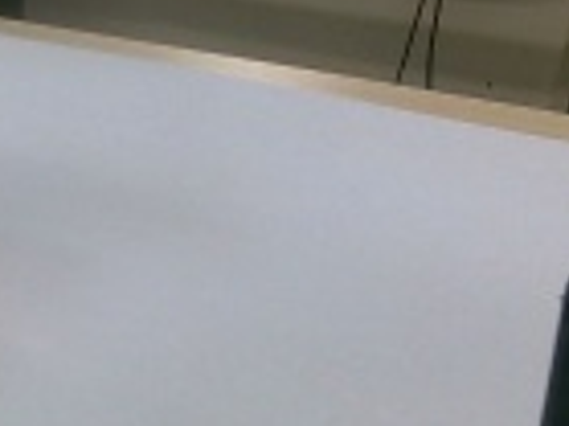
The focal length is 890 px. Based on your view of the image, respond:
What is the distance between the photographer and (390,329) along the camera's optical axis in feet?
0.92

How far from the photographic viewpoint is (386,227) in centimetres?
34.4

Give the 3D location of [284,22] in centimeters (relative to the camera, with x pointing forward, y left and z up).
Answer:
(168.1, 0.9, 34.4)

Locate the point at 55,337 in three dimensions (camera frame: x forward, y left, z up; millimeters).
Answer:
(257, 68, -37)

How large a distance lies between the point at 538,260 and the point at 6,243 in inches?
7.20

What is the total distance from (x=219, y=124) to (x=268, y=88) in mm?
62

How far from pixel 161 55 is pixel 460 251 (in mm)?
323

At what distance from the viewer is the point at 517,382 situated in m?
0.26

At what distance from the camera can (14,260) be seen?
29.7 cm

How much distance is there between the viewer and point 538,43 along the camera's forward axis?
5.024 ft

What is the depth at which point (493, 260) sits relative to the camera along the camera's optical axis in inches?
12.98

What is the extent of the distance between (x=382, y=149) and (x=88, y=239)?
152 mm

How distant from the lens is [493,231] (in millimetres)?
349

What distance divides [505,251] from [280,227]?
7.6 cm

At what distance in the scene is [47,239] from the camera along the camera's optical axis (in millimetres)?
312

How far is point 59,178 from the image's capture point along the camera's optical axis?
0.36 m

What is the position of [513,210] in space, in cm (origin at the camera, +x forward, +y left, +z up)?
(36.5, -8.2, 0.0)
